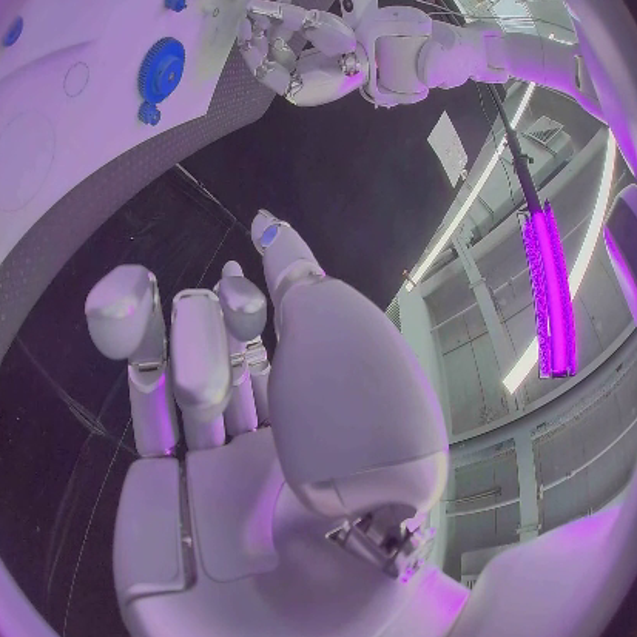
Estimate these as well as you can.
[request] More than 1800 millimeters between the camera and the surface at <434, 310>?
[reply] yes
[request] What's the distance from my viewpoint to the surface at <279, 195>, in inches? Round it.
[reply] 34 inches
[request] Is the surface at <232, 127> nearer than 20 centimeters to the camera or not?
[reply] no
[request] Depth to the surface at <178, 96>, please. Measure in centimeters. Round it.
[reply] 16 centimeters
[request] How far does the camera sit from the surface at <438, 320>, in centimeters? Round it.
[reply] 286 centimeters
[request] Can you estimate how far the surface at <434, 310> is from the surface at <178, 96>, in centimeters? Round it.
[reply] 342 centimeters
